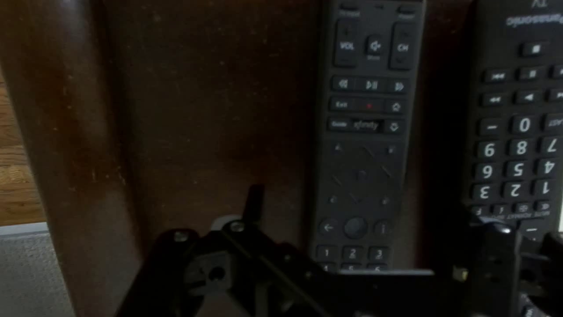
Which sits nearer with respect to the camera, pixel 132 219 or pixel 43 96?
pixel 43 96

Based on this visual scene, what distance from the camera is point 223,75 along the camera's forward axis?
15.9cm

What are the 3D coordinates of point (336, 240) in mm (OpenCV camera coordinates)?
(26, 40, 160)

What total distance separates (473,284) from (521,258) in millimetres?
37

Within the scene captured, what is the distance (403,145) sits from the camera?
0.151 m

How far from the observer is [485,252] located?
9.7 cm

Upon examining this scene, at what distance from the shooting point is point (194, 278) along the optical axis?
0.109 metres

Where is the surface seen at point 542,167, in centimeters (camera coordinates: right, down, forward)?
(12.1, 0.4, 15.0)

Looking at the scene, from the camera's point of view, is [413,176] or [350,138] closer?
[350,138]

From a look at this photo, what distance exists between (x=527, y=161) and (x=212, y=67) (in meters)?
0.155

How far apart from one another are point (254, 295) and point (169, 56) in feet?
0.385

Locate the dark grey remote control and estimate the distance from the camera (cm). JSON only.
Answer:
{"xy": [363, 149], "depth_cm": 15.1}

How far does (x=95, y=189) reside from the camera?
15.3 cm

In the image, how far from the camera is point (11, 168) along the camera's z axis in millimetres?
880

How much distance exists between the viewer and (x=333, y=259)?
0.533 ft

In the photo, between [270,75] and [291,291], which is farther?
[270,75]

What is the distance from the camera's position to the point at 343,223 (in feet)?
0.520

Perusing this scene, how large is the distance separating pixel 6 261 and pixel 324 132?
1178mm

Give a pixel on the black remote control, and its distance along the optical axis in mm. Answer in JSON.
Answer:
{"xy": [519, 145], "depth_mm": 147}
